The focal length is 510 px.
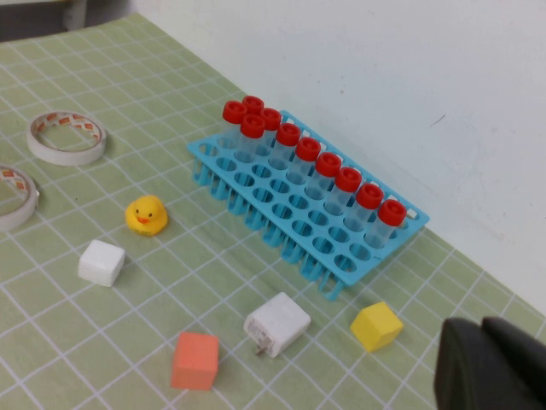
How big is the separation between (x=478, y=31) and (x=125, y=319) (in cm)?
52.1

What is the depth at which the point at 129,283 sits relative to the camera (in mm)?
538

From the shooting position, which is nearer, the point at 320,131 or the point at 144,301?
the point at 144,301

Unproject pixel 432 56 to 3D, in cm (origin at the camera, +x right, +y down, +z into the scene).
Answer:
(21.4, -20.0, 67.3)

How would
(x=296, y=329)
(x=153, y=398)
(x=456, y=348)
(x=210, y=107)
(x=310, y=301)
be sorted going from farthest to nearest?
(x=210, y=107) > (x=310, y=301) > (x=296, y=329) > (x=153, y=398) > (x=456, y=348)

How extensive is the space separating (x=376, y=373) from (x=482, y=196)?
0.296 m

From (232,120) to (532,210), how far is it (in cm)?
39.7

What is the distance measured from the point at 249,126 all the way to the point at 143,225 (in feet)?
0.603

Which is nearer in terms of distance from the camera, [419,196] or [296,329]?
[296,329]

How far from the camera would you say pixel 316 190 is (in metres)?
0.640

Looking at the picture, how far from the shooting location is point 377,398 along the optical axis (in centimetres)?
52.3

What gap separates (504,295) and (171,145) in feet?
1.648

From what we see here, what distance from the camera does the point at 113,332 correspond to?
0.491m

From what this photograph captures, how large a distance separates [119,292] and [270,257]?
18.4 cm

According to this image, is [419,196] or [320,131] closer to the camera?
[419,196]

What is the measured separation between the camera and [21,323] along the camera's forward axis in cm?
47.2

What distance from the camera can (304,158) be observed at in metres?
0.652

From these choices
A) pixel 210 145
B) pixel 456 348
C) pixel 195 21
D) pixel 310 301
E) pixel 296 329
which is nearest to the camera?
pixel 456 348

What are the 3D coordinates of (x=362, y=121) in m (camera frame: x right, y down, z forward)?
(0.143, -0.134, 0.774)

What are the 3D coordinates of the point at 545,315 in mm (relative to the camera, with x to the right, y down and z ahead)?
(372, 140, 693)

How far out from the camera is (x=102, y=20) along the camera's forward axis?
3.270 ft

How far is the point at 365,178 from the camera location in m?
0.737

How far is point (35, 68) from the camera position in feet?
2.557
